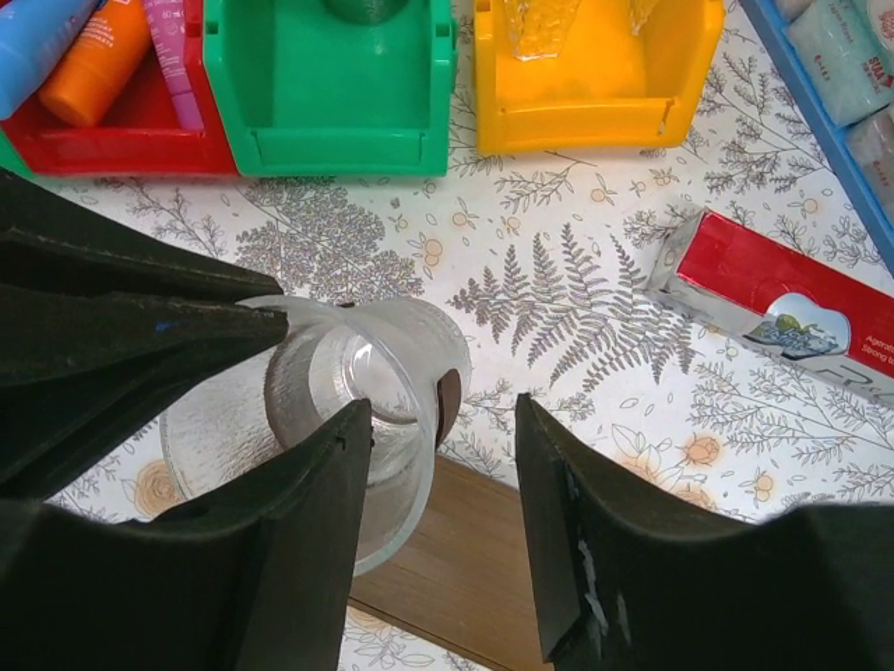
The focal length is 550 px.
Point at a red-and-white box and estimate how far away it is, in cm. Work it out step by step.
Position in the image: (792, 308)
Edge pixels: (765, 352), (809, 259)
Apparent size = √((809 − 765)² + (352 − 259)²) = 103 px
Physical size ≈ 6.0 cm
Distance = focal length × physical size / apparent size = 550 × 6.0 / 103 = 32.0 cm
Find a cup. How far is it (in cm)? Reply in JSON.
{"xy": [206, 425], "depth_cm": 16.4}
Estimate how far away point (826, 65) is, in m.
0.31
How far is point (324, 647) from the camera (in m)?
0.10
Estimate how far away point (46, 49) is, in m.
0.28
